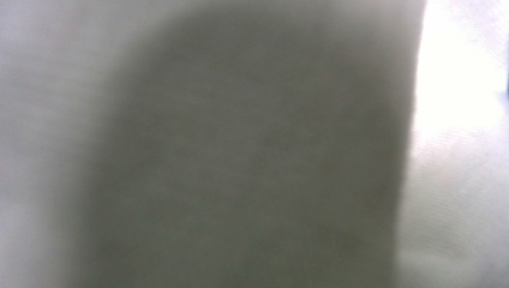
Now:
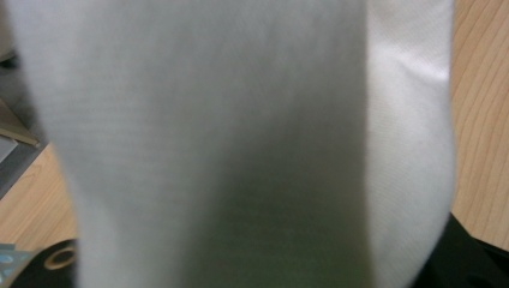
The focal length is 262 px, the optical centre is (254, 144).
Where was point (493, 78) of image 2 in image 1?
out of view
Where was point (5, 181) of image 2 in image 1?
out of view
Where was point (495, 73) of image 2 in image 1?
out of view
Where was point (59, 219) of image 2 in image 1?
out of view
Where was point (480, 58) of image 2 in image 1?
out of view
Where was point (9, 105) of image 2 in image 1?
out of view
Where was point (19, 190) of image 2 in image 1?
out of view
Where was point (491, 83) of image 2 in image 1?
out of view
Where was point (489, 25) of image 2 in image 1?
out of view
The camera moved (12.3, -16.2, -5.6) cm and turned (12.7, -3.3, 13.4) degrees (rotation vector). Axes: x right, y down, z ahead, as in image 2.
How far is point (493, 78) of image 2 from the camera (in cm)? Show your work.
In image 1: out of view, so can't triangulate
Depth ≈ 19.7 cm
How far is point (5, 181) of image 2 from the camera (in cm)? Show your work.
In image 1: out of view, so can't triangulate
Depth ≈ 123.6 cm
